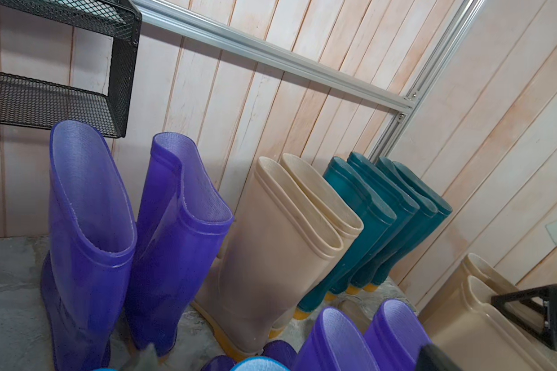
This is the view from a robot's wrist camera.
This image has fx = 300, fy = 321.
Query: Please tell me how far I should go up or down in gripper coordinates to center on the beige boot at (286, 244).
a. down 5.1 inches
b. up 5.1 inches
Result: a
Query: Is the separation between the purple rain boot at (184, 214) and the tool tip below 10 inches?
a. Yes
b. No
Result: a
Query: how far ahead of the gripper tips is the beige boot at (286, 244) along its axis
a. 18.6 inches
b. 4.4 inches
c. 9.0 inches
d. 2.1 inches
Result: c
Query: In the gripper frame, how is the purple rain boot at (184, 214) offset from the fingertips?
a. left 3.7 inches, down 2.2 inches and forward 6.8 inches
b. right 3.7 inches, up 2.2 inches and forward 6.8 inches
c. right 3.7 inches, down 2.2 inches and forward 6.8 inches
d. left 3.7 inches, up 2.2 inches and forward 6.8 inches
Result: a
